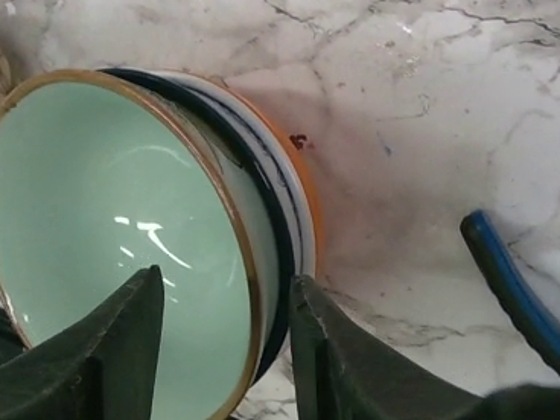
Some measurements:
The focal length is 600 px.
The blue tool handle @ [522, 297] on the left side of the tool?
No.
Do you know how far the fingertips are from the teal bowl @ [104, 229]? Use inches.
About 3.7 in straight-line.
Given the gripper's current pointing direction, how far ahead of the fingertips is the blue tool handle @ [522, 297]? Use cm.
That'd be 2.5 cm.
